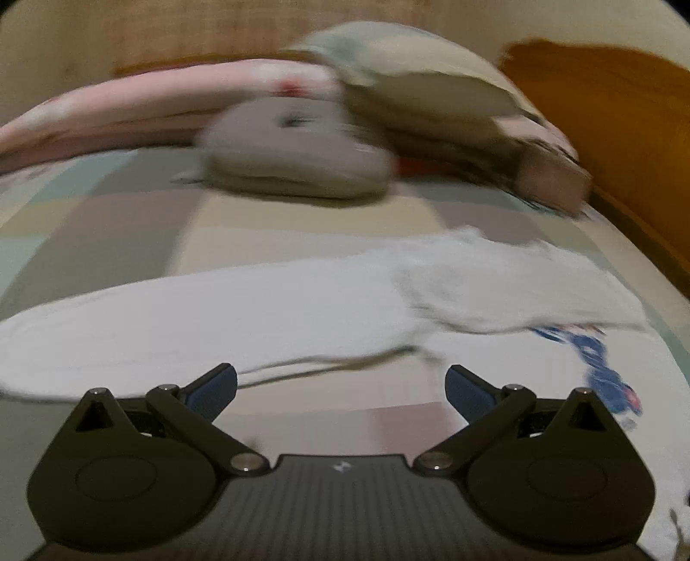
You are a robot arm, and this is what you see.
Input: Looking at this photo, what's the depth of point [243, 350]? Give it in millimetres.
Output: Approximately 239 millimetres.
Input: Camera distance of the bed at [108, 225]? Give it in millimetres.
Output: Approximately 345 millimetres.
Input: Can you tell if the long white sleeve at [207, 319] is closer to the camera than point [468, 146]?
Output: Yes.
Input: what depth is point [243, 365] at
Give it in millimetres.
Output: Approximately 229 millimetres.
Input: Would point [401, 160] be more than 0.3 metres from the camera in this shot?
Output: Yes.
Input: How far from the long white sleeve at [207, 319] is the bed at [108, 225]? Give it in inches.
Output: Approximately 9.7 inches.
